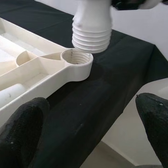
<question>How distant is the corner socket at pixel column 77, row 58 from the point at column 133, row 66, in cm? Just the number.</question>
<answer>16.5</answer>
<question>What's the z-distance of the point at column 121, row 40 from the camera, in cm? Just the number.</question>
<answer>46.9</answer>
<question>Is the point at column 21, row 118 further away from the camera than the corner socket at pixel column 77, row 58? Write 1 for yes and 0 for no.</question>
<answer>0</answer>
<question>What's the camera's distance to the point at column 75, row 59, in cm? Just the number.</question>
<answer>30.6</answer>
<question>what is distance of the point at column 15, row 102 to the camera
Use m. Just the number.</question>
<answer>0.177</answer>
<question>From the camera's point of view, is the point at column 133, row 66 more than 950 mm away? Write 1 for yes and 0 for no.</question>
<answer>0</answer>
